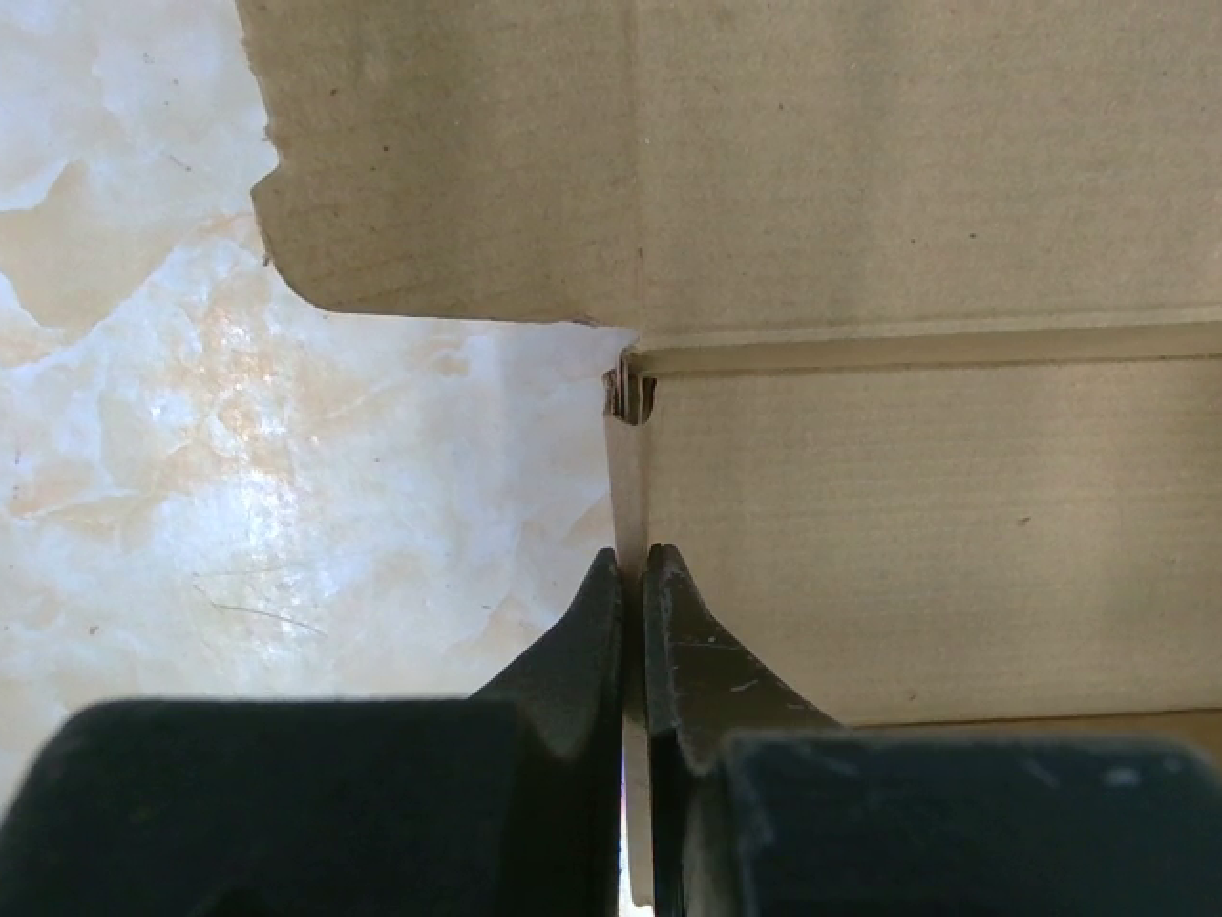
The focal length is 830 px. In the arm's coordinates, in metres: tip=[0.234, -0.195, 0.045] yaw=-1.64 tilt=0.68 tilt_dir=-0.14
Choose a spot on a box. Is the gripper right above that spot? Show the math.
Box: pixel (1007, 247)
Going straight down, the gripper lands at: (635, 527)
Error right in the picture ≈ 0.060 m
Error up in the picture ≈ 0.055 m
Picture right, in the arm's axes = (cos(yaw), sin(yaw)) = (cos(-1.64), sin(-1.64)) = (-0.069, -0.998)
Picture up, in the arm's axes = (-sin(yaw), cos(yaw)) = (0.998, -0.069)
Move = error right · picture right + error up · picture up = 0.060 · (-0.069, -0.998) + 0.055 · (0.998, -0.069) = (0.051, -0.064) m
New position = tip + move = (0.234, -0.195) + (0.051, -0.064) = (0.285, -0.259) m
Length of the move = √(0.051² + (-0.064)²) = 0.082 m
Lined up (within 0.02 m)? 0.082 ≥ 0.02, so no
